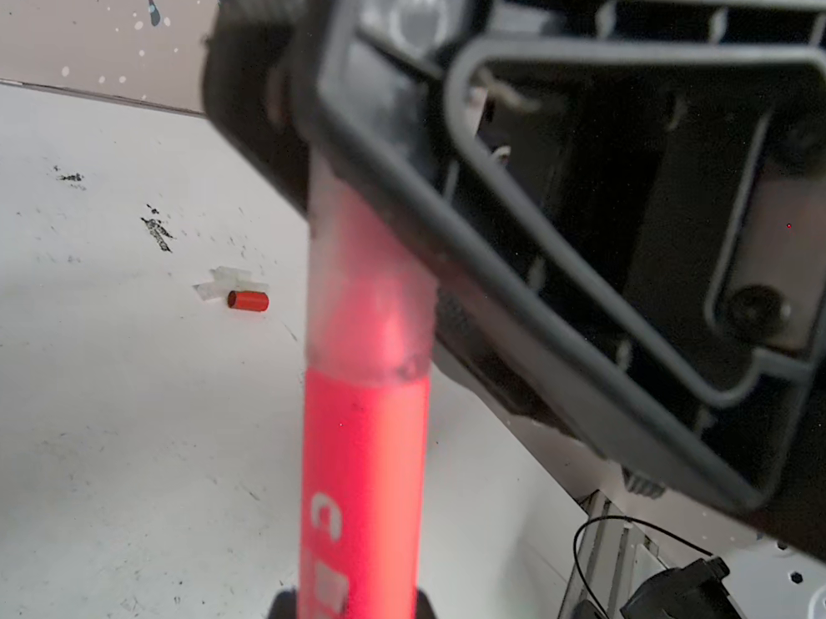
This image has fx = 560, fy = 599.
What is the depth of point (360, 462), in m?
0.063
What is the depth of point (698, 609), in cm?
35.8
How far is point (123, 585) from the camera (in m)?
0.305
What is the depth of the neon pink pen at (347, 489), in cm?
6.5
